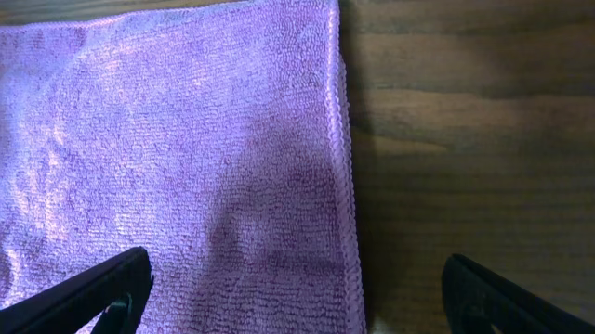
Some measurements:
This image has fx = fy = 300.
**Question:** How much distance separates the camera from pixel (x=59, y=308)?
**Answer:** about 6.0 centimetres

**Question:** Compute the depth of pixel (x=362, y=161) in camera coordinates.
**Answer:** about 11.9 centimetres

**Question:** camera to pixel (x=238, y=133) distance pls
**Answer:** about 13.4 centimetres

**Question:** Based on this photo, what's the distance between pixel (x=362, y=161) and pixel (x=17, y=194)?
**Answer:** about 18.3 centimetres

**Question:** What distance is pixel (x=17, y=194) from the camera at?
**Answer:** about 16.2 centimetres

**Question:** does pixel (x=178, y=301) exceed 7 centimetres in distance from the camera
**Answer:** yes

